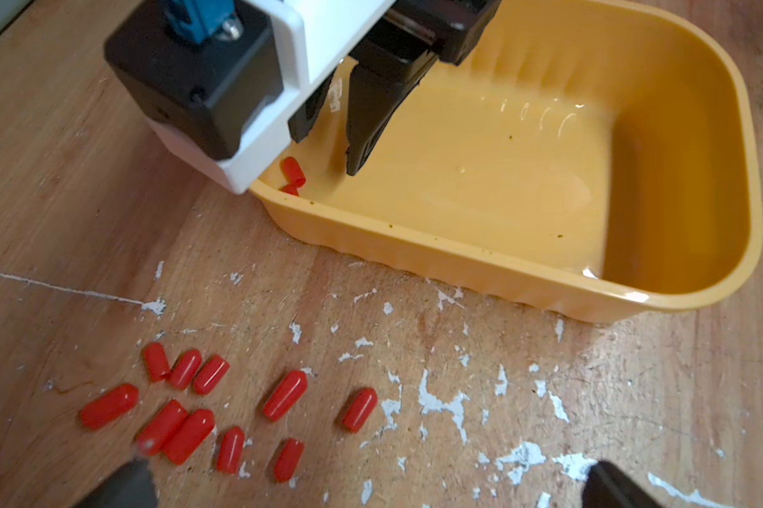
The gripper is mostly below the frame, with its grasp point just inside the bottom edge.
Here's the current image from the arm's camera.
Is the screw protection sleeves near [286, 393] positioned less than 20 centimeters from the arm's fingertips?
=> yes
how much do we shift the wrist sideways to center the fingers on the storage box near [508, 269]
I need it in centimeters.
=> right by 6.2
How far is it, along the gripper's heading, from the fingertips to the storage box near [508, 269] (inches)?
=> 3.8
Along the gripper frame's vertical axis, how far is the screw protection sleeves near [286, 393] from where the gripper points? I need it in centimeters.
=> down by 6.8
